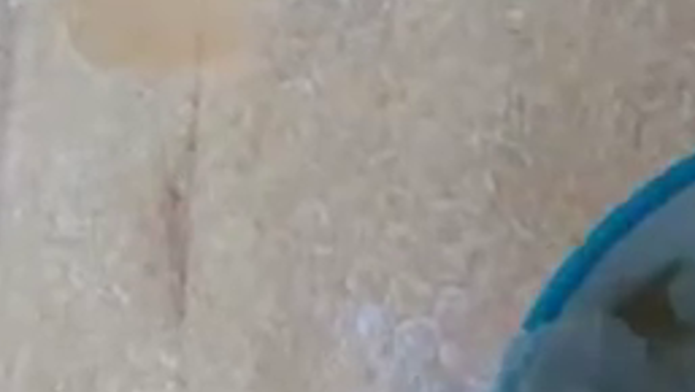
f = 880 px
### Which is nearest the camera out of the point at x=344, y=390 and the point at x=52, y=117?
The point at x=344, y=390

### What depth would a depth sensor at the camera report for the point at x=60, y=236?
19.3 centimetres

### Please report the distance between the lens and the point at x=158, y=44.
20.2 centimetres

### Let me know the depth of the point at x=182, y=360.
18.0 centimetres

